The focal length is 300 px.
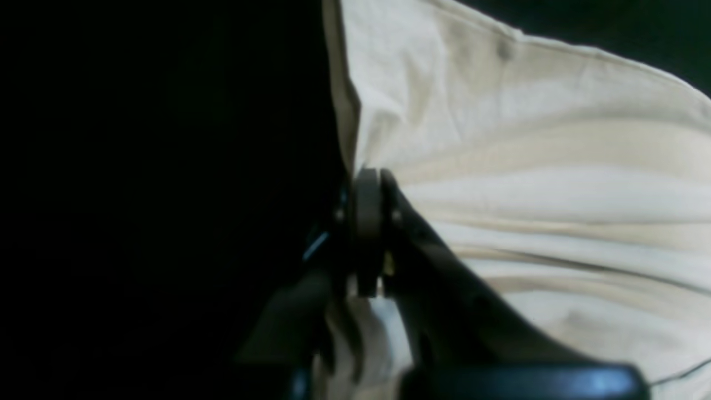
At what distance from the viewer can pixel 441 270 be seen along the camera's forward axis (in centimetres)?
7.0

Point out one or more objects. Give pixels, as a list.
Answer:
- T-shirt (528, 166)

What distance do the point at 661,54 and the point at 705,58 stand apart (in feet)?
0.119

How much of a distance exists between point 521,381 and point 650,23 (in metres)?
0.223

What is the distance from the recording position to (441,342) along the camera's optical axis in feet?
0.223

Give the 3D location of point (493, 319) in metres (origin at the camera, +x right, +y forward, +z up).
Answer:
(0.025, 0.057, -0.022)

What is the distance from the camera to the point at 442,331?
2.64 inches

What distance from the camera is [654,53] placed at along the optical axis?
16.4cm

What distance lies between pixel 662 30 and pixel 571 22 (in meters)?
0.064

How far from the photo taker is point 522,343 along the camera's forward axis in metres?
0.052

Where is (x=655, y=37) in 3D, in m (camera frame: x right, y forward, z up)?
(0.162, 0.163, 0.092)

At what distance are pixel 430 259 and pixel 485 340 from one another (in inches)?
0.93

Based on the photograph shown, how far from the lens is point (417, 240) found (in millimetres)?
80

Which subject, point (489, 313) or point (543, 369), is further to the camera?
point (489, 313)

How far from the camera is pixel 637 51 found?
0.529 feet

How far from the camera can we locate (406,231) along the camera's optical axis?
8.4 cm
